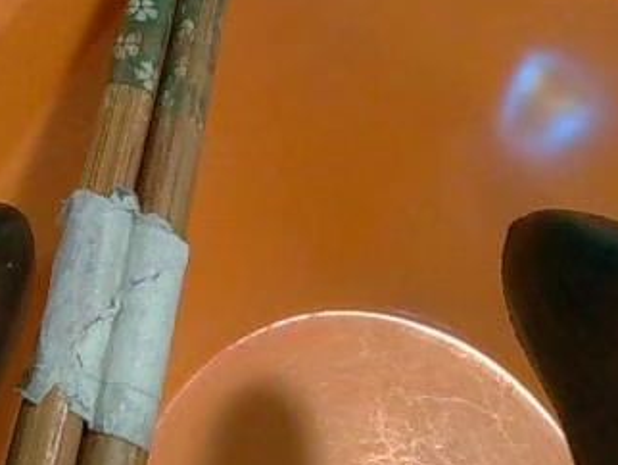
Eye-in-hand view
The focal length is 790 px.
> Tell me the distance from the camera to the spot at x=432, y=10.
136 mm.
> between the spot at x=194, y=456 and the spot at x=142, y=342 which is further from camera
The spot at x=194, y=456.
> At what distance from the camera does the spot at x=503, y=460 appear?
144 mm.
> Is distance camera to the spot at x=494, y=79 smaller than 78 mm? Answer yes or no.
No.
